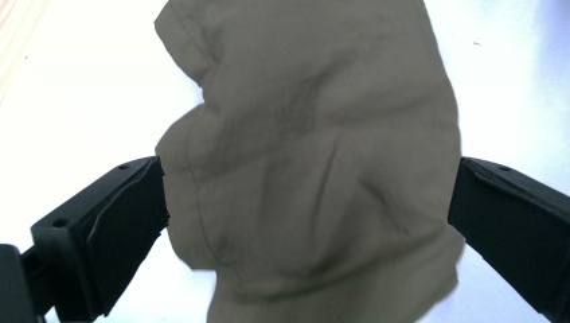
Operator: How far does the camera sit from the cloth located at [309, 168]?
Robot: ~21.1 cm.
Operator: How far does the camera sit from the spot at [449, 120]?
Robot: ~20.6 cm.
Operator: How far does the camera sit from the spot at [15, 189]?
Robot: ~24.1 cm.
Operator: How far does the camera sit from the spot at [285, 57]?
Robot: ~21.9 cm.
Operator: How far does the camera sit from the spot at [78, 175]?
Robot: ~23.5 cm.
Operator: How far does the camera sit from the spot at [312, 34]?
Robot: ~22.0 cm.
